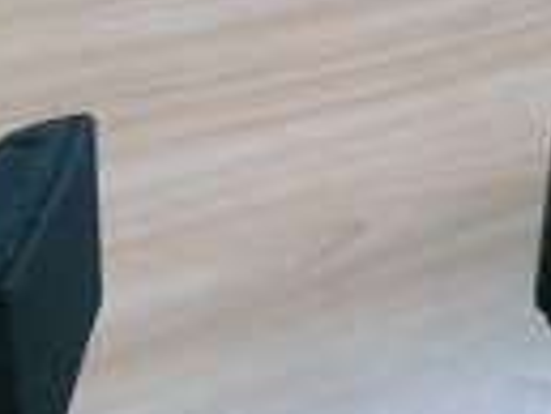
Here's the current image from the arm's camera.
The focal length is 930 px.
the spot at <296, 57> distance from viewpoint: 31 cm
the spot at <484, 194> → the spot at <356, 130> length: 4 cm
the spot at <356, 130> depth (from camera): 29 cm
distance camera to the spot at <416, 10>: 33 cm
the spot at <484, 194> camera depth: 27 cm
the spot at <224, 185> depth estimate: 27 cm
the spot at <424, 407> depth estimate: 22 cm
